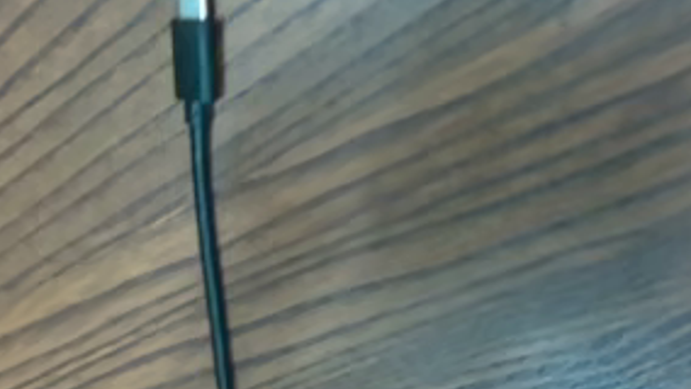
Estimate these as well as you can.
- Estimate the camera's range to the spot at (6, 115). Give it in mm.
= 210
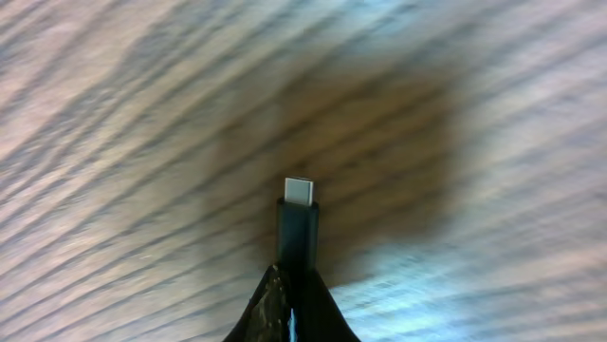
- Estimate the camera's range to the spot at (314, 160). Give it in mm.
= 87
